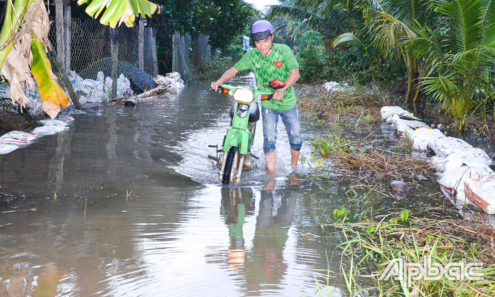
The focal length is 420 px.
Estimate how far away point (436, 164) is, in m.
5.20
